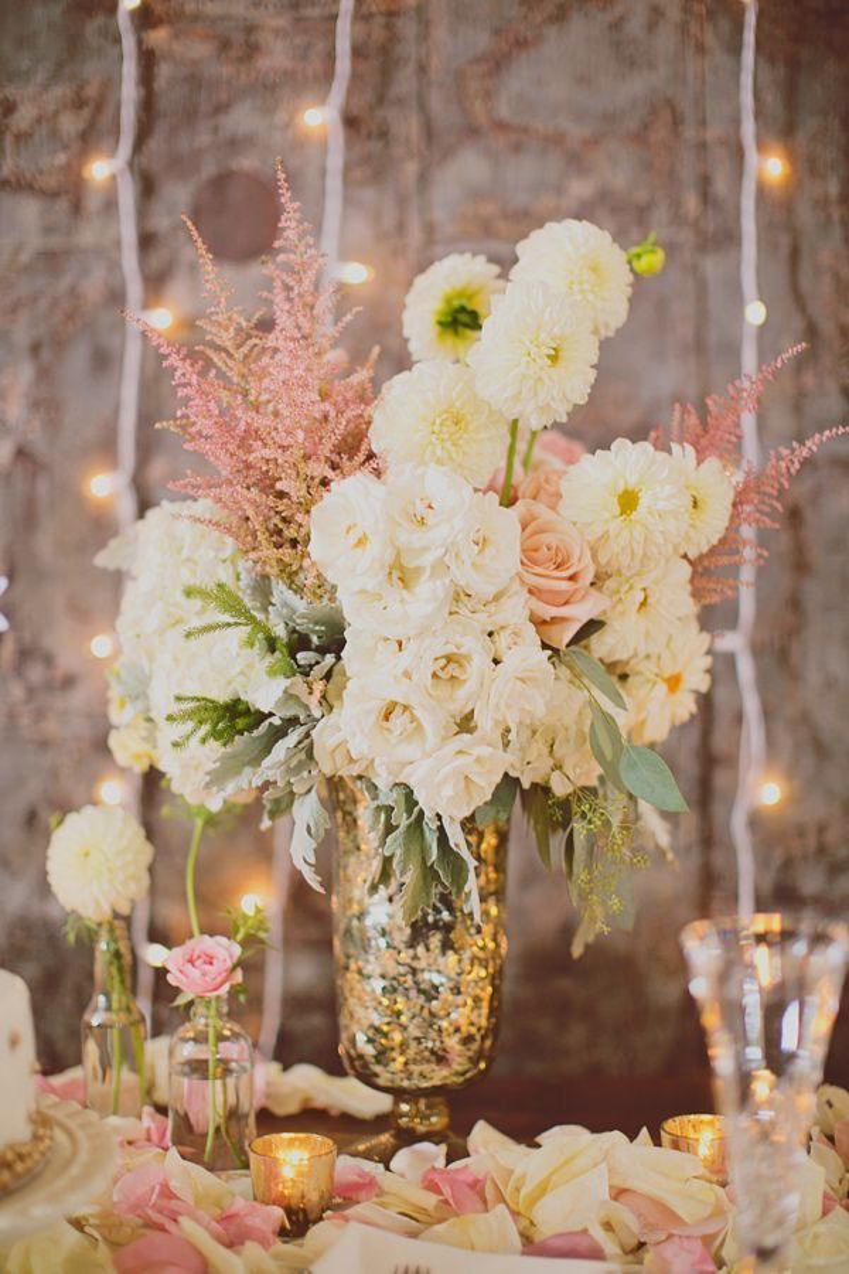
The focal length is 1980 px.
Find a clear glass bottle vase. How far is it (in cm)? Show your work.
Position in the image: (113, 1029)
Opposite edges: (111, 920), (115, 1113)
Size in pixels = √((115 − 111)² + (1113 − 920)²) = 193 px
Physical size ≈ 13.7 cm
Distance from the camera = focal length × physical size / size in pixels = 1980 × 13.7 / 193 = 140.5 cm
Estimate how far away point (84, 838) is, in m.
1.41
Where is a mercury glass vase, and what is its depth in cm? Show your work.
Position in the image: (415, 978)
Opposite edges: (353, 786), (423, 1137)
Size in pixels = √((423 − 353)² + (1137 − 786)²) = 358 px
Physical size ≈ 23.6 cm
Distance from the camera = focal length × physical size / size in pixels = 1980 × 23.6 / 358 = 130.5 cm
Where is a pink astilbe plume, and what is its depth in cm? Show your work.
Position in the image: (270, 402)
Opposite edges: (275, 576), (279, 169)
Size in pixels = √((279 − 275)² + (576 − 169)²) = 407 px
Physical size ≈ 25.8 cm
Distance from the camera = focal length × physical size / size in pixels = 1980 × 25.8 / 407 = 125.5 cm
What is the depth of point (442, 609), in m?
1.18
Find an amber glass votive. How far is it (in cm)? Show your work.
Position in the image: (293, 1177)
Opposite edges: (282, 1133), (306, 1232)
Size in pixels = √((306 − 282)² + (1232 − 1133)²) = 102 px
Physical size ≈ 6.1 cm
Distance from the camera = focal length × physical size / size in pixels = 1980 × 6.1 / 102 = 118.4 cm
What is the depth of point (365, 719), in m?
1.19
